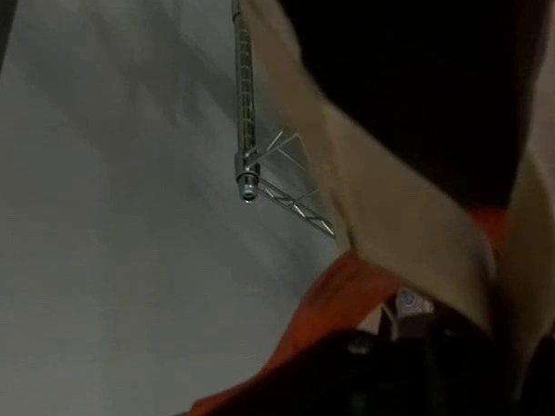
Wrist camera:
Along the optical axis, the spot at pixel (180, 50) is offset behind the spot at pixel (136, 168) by 20 cm.
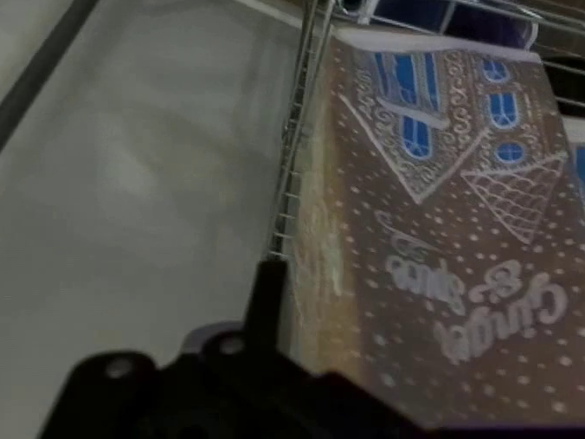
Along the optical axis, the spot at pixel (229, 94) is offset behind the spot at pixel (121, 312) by 37 cm.
